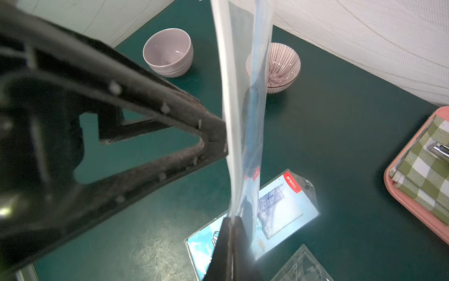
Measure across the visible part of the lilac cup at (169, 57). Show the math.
Physical size ≈ 12.8 cm
Edges: (161, 30), (176, 77)
Size in the image = √((176 − 161)² + (77 − 30)²) = 49 px
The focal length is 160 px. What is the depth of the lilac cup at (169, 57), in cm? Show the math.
Distance = focal length × physical size / size in the image = 160 × 12.8 / 49 = 41.8 cm
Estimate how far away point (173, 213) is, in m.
0.296
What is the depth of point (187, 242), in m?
0.275
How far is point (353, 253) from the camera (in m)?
0.248
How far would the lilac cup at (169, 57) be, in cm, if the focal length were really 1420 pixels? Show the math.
Distance = focal length × physical size / size in the image = 1420 × 12.8 / 49 = 370.9 cm
